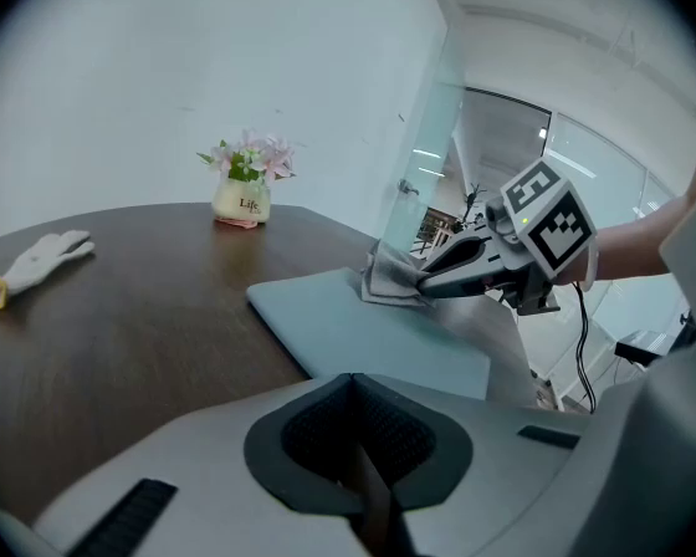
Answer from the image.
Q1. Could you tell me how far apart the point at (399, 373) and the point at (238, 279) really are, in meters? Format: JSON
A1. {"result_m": 0.201}

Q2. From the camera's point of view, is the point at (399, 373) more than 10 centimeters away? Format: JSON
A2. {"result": true}

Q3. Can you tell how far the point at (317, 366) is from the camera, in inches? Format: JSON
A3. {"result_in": 4.9}

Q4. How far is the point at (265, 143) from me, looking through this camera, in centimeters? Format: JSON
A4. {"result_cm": 29.9}

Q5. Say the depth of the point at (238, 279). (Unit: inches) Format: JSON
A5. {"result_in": 8.1}

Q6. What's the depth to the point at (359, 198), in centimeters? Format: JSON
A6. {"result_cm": 104.4}

